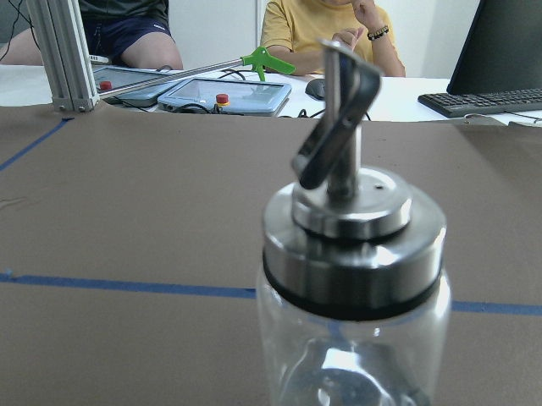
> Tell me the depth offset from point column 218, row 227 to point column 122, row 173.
Around 3.6 inches.
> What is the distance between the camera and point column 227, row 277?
Around 12.9 inches.
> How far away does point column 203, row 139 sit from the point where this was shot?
Around 22.5 inches.
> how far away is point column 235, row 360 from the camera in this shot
Around 10.2 inches.
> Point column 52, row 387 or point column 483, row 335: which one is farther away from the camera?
Point column 483, row 335.
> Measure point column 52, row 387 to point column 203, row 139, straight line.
Around 15.4 inches.
